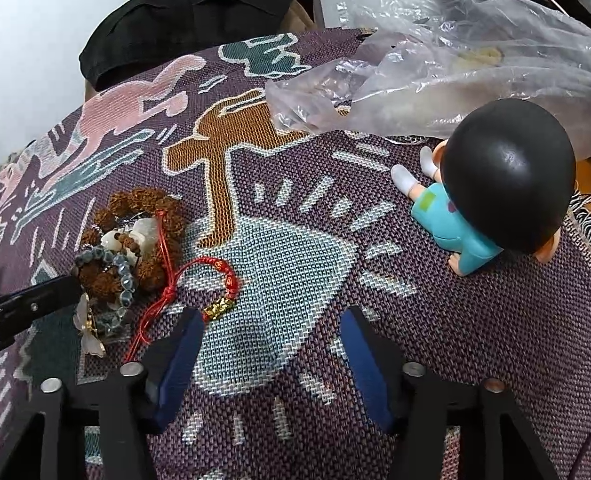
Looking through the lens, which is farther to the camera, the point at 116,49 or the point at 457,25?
the point at 116,49

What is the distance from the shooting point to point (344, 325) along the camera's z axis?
112 mm

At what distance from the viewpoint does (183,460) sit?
10.2 centimetres

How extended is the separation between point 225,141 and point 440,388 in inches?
9.01

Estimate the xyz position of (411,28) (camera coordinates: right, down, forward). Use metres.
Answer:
(0.103, -0.178, 0.185)

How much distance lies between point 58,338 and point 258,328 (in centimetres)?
15.4

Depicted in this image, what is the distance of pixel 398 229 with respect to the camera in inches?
6.21

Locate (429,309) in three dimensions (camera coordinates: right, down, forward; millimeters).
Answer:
(66, 34, 129)

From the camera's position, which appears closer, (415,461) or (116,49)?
(415,461)

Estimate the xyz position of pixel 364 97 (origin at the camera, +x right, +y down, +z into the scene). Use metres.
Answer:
(0.038, -0.076, 0.139)

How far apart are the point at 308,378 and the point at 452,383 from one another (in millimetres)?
68

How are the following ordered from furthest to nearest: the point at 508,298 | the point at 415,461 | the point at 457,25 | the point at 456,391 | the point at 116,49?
the point at 116,49, the point at 457,25, the point at 508,298, the point at 456,391, the point at 415,461

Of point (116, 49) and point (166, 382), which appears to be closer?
point (166, 382)

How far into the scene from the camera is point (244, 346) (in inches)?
5.30

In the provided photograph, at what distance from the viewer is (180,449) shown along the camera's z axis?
10.6 cm

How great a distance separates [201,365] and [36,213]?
304 mm

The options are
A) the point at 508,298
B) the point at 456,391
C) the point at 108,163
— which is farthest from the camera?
the point at 108,163

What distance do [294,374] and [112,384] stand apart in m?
0.083

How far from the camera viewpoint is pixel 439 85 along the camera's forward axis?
0.120m

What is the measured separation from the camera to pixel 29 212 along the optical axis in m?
0.252

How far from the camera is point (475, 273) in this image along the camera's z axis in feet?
0.439

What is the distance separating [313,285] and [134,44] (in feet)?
1.890

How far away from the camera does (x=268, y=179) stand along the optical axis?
19.7cm
